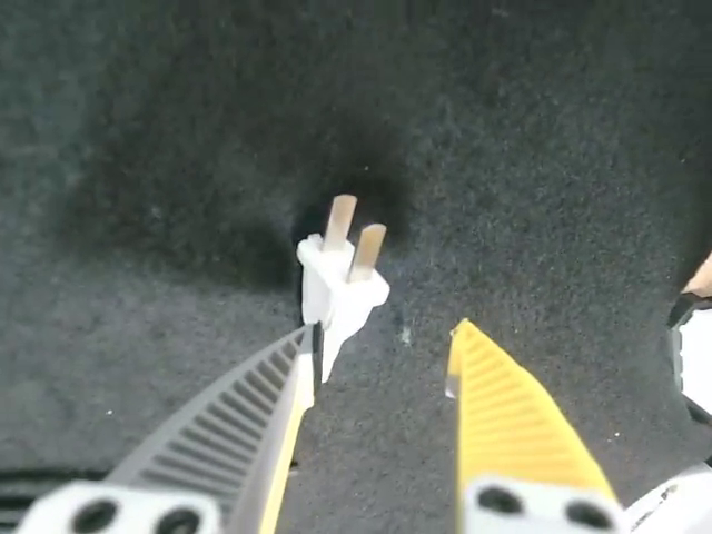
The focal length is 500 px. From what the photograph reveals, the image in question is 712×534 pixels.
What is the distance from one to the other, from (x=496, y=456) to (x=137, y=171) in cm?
9.2

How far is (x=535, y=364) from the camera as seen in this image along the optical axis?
177 millimetres

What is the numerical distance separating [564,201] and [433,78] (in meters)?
0.06

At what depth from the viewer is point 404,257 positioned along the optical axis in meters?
0.14

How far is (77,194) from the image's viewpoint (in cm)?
11.0

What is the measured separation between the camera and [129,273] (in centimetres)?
12.1

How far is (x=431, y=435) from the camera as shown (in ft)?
0.58

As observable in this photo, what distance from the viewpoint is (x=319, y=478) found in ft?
0.56

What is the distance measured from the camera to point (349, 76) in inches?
4.55

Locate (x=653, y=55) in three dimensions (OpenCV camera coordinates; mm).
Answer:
(83, -55, 135)

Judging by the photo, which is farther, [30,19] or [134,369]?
[134,369]

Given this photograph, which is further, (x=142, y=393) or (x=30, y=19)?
(x=142, y=393)

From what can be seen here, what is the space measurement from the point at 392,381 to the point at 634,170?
9.6 cm

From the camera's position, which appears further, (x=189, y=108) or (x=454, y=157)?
(x=454, y=157)

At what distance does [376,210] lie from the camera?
133mm

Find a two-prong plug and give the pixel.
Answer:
(339,284)

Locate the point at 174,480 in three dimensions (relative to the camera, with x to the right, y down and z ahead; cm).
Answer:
(-2.7, 3.4, 7.9)
